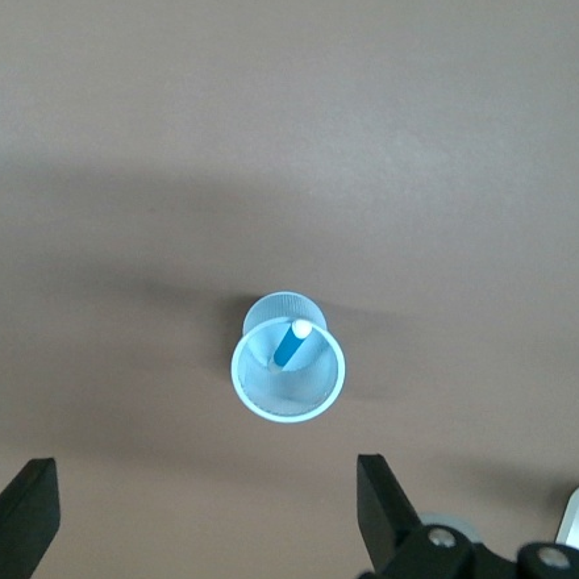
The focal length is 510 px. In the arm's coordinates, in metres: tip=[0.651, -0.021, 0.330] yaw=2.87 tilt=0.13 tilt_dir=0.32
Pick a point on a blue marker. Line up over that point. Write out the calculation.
Blue marker: pixel (290, 342)
Where the gripper would land: (263, 278)
Error right in the image ≈ 0.026 m
Error up in the image ≈ -0.037 m
Image right, in the arm's axes = (cos(yaw), sin(yaw)) = (cos(2.87), sin(2.87)) = (-0.963, 0.268)
Image up, in the arm's axes = (-sin(yaw), cos(yaw)) = (-0.268, -0.963)
Move = error right * image right + error up * image up = 0.026 * (-0.963, 0.268) + (-0.037) * (-0.268, -0.963) = (-0.015, 0.043) m
New position = tip + move = (0.651, -0.021) + (-0.015, 0.043) = (0.636, 0.022) m
Distance to move = sqrt((-0.015)^2 + 0.043^2) = 0.046 m
Lined up already (within 0.02 m)? 0.046 >= 0.02, so no
